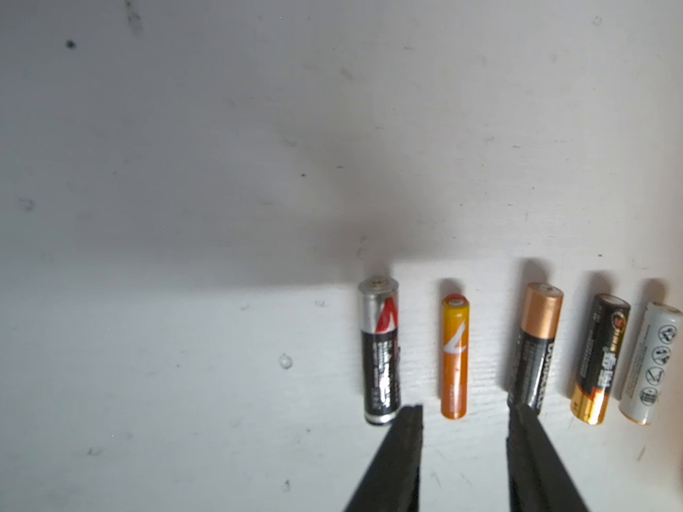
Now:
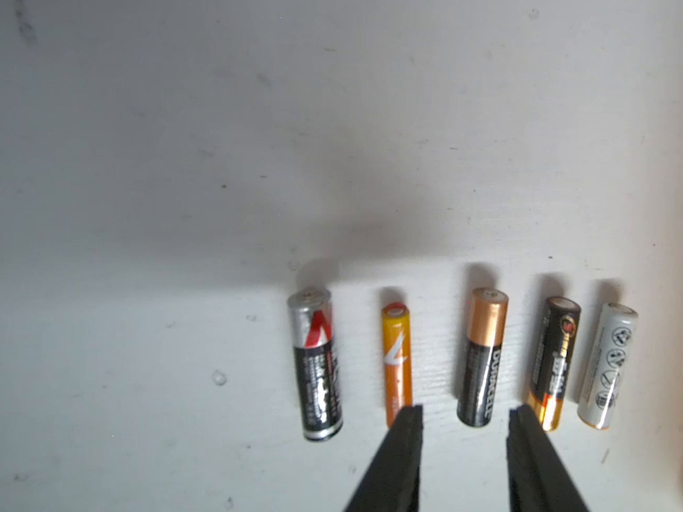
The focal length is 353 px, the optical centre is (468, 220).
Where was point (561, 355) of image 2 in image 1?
[611, 350]
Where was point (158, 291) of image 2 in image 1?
[235, 274]
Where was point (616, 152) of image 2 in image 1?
[667, 155]
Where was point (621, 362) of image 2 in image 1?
[666, 359]
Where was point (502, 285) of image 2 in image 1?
[554, 280]
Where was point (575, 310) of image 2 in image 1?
[626, 307]
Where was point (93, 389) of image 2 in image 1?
[168, 368]
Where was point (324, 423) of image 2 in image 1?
[387, 408]
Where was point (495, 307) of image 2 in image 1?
[552, 300]
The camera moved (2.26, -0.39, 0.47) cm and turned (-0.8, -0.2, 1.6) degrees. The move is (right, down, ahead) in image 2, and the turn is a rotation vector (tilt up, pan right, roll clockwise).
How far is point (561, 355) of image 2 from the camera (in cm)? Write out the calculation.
In image 1: (611, 350)
Lens distortion: small, but non-square pixels can throw off triangulation
Depth by eye ≈ 13.6 cm
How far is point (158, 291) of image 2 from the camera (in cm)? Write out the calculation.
In image 1: (235, 274)
Lens distortion: small
With the camera's turn undone = (235, 274) rotated by (0.8, 0.2, -1.6) degrees = (239, 275)
Disparity in x = 239 − 158 = 81 px
Pixels from centre = 239 − 468 = -229 px
Depth = (focal length × move right − pixels from centre × move ahead) / disparity = (353 × 2.26 − (-229) × 0.47) / 81 = (797.78 − (-107.63)) / 81 = 905.41 / 81 = 11.2 cm
